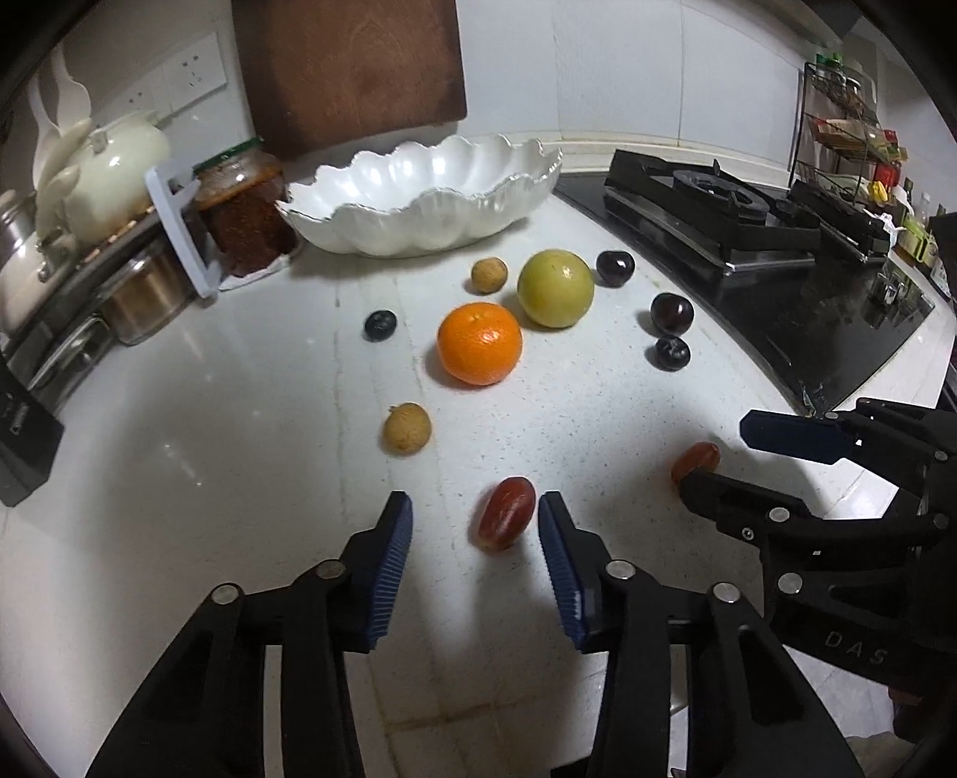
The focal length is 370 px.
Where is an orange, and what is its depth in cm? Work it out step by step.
Location: (479, 339)
Edge pixels: (436, 344), (521, 344)
Apparent size = 521 - 436 = 85 px
True size ≈ 4.3 cm
Depth = focal length * true size / apparent size = 370 * 4.3 / 85 = 18.7 cm
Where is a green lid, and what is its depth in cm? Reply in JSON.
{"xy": [221, 158], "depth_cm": 22.7}
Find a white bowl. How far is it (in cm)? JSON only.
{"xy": [413, 201], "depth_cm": 21.7}
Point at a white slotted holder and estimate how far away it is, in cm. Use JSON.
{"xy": [204, 276], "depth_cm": 28.2}
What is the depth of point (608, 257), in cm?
23.7
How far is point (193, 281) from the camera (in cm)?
27.3
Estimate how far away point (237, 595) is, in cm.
6.1
